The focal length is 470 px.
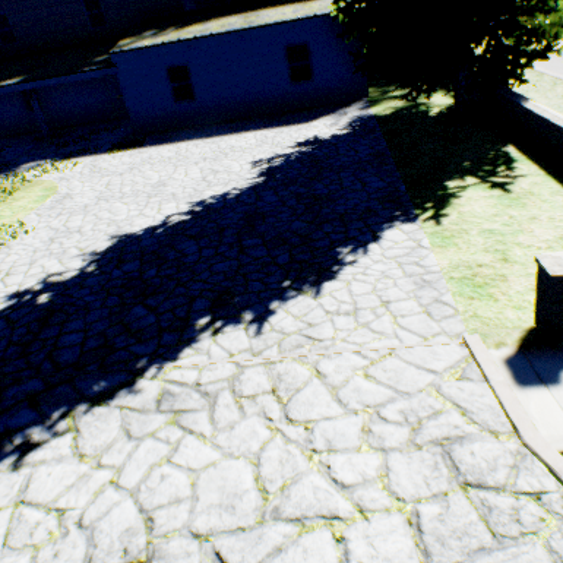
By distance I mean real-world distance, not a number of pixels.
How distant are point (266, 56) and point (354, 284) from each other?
1386 cm

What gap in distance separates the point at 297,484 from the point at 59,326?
4991 mm

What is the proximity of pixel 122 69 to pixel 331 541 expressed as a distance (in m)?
19.2

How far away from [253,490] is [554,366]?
11.1ft

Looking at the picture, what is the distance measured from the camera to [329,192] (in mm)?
10525

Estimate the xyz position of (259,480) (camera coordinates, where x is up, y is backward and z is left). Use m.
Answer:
(-1.82, -4.75, 0.20)

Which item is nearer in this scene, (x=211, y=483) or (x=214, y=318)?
(x=211, y=483)

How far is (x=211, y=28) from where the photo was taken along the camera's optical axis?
17.8 m

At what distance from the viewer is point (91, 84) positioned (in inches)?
928

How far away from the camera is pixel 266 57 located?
57.9 ft

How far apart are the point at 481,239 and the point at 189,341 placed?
496 centimetres

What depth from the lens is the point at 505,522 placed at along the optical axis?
406 centimetres

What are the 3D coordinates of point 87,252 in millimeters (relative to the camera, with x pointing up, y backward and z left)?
(687, -10034, 4153)

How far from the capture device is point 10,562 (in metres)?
4.54

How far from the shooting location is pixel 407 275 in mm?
7235

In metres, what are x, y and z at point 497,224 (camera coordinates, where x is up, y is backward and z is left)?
(1.03, -8.04, -3.76)

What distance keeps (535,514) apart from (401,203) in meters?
6.33

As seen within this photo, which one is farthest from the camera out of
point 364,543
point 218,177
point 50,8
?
point 50,8

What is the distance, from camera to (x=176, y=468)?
16.5 feet

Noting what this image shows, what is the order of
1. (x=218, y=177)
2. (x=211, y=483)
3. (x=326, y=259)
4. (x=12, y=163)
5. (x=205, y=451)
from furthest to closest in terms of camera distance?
(x=12, y=163) → (x=218, y=177) → (x=326, y=259) → (x=205, y=451) → (x=211, y=483)

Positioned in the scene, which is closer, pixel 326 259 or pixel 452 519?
pixel 452 519

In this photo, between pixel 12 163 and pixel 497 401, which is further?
pixel 12 163

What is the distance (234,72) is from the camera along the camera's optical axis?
18076mm
